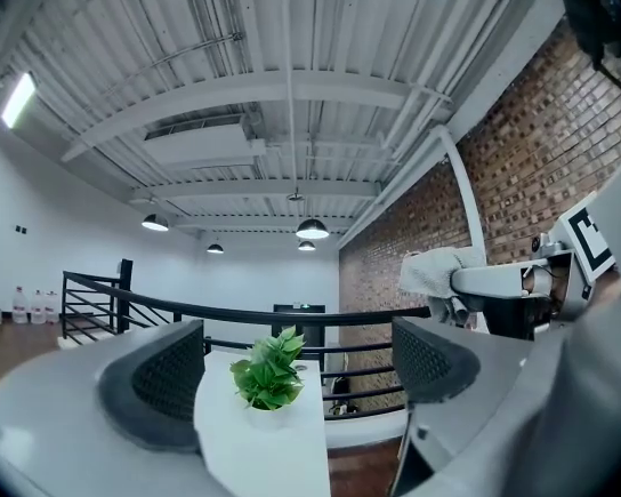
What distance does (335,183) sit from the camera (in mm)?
3078

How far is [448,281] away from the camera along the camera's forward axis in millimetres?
154

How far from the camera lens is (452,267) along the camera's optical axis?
0.514 feet

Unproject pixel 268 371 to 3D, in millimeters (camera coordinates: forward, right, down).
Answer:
(388, -105, 321)

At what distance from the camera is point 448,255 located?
16.8 cm

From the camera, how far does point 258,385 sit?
37.0cm

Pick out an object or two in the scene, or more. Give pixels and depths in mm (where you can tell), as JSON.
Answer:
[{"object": "plant", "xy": [267, 369], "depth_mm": 391}, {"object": "white pot", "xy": [267, 417]}]

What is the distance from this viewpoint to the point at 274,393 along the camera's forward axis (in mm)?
380

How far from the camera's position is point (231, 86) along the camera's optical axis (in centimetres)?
106.6

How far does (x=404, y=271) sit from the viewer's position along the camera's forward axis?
0.191m
